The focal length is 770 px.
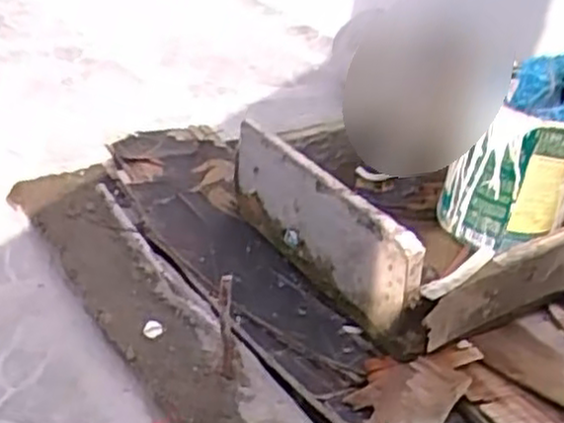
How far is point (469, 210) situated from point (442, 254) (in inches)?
2.75

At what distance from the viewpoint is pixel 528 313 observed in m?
0.960

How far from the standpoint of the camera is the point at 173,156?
112.5 centimetres

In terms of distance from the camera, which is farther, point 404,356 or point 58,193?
point 58,193

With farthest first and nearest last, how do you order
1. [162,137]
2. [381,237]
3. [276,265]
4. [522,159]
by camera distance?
[162,137], [276,265], [522,159], [381,237]

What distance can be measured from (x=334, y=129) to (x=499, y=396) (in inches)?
18.39

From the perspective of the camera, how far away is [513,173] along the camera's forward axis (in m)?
0.922

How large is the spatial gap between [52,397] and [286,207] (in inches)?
14.20

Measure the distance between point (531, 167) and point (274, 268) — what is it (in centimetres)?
34.9

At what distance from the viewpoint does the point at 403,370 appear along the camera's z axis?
0.839m

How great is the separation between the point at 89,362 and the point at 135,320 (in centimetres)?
6.4

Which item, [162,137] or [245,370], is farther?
[162,137]

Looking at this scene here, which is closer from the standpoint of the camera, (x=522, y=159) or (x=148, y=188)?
(x=522, y=159)

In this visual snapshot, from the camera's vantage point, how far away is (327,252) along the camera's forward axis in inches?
36.60

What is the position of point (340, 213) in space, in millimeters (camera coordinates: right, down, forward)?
(68, 3, 890)

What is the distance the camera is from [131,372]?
810 millimetres

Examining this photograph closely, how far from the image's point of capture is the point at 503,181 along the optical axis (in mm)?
929

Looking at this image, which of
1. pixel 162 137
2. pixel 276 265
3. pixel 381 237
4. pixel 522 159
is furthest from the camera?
pixel 162 137

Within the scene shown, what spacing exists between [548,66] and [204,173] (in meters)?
0.496

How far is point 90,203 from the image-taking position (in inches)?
39.58

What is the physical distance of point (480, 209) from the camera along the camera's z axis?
0.964 meters

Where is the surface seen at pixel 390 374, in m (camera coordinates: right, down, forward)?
(0.118, 0.177, 0.834)

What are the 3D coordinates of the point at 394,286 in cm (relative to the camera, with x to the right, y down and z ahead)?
(12.3, 8.2, 83.6)
